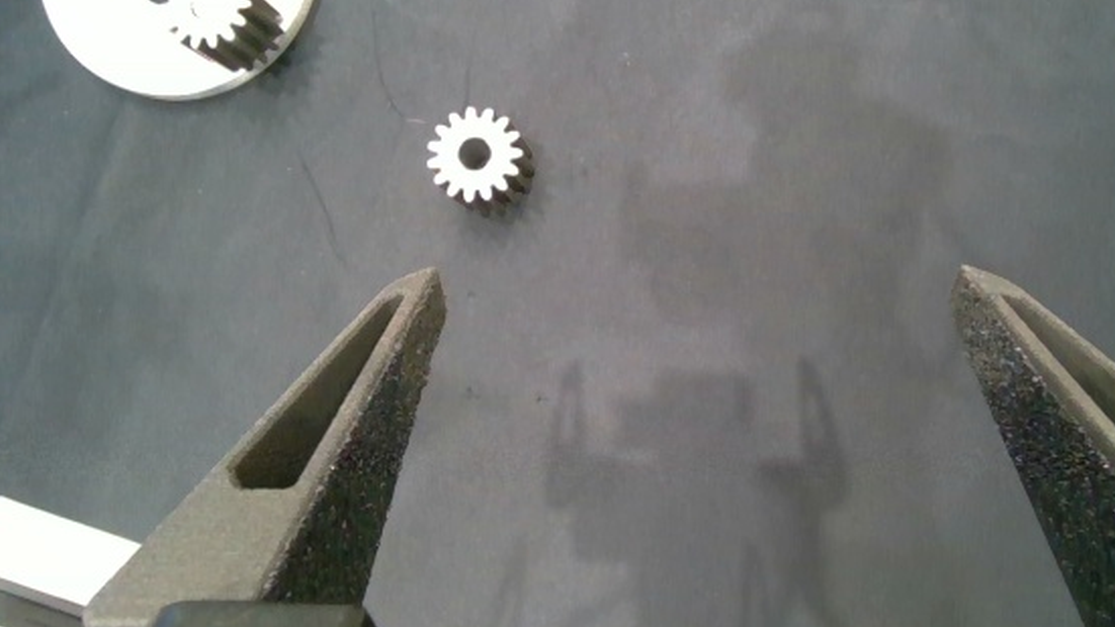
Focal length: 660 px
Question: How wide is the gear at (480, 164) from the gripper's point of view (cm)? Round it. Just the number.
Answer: 4

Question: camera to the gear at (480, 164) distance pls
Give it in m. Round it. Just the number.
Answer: 0.30

